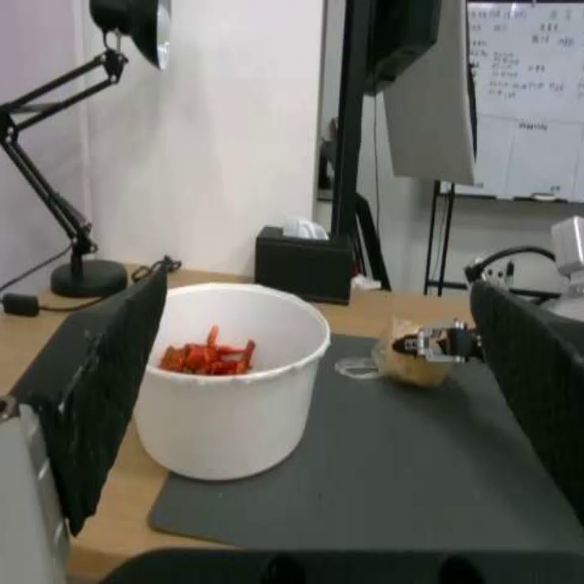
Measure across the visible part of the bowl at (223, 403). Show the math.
Real size ≈ 21.6 cm
Opposite edges: (202, 479), (258, 286)
Apparent size = √((258 - 202)² + (479 - 286)²) = 201 px
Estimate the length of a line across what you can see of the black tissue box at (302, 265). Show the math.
Real size ≈ 19.4 cm
Opposite edges: (256, 258), (352, 273)
Apparent size = √((352 - 256)² + (273 - 258)²) = 97 px
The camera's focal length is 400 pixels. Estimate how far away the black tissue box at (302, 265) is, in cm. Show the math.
Depth = focal length × real size / apparent size = 400 × 19.4 / 97 = 80.0 cm
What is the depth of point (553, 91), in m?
2.644
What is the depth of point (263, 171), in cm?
89.1
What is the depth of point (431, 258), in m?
3.055
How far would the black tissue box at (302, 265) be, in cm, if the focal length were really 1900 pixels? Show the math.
Depth = focal length × real size / apparent size = 1900 × 19.4 / 97 = 380.0 cm
